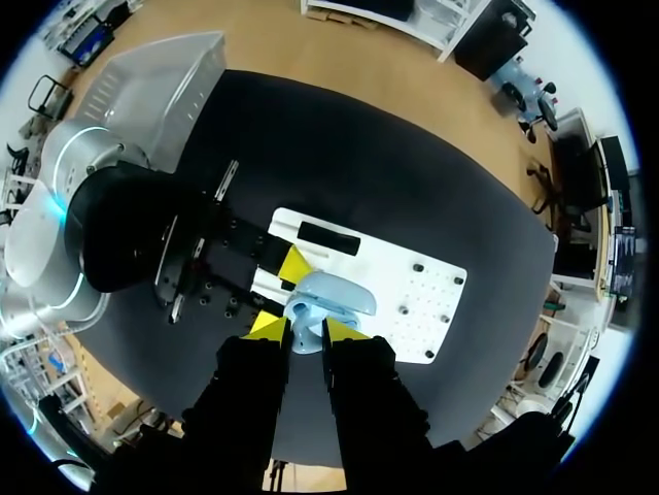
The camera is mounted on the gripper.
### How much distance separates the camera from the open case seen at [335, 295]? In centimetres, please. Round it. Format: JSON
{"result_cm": 11}

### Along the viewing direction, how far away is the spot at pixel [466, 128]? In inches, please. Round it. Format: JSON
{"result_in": 41}

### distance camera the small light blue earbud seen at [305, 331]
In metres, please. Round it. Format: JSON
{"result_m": 0.13}

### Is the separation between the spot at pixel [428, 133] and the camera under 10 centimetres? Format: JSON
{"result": false}

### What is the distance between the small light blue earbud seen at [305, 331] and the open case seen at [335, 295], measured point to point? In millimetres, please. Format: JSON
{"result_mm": 33}

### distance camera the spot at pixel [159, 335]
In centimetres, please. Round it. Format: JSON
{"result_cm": 26}

